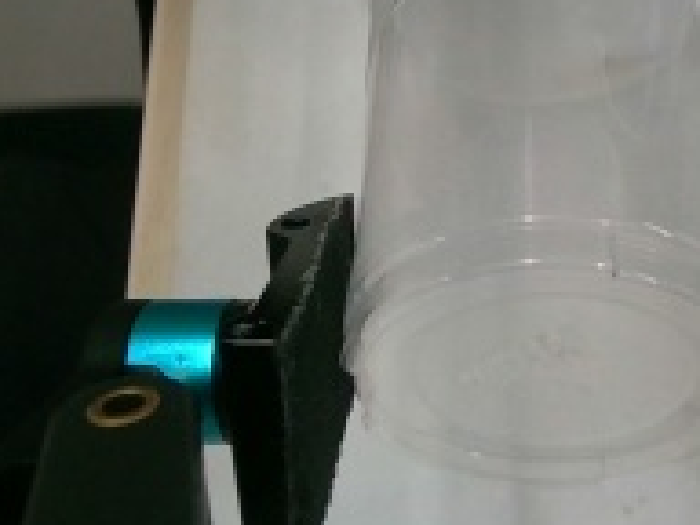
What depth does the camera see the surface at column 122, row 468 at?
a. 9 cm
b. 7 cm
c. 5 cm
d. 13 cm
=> b
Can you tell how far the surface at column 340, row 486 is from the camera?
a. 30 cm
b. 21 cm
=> b
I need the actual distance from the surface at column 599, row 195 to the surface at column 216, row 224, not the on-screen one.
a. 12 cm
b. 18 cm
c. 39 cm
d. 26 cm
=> b
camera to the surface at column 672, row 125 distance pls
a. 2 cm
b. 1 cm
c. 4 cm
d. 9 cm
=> d
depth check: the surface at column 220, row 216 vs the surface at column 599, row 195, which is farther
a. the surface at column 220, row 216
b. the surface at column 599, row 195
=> a
